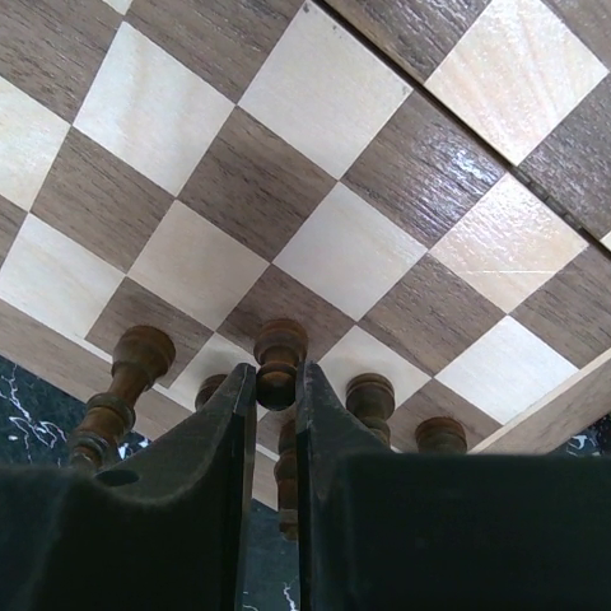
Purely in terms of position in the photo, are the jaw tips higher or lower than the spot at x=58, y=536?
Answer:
higher
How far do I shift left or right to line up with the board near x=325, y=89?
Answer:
0.013 m right
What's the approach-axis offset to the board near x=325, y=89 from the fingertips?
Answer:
~0.039 m
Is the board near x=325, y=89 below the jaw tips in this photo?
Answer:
no
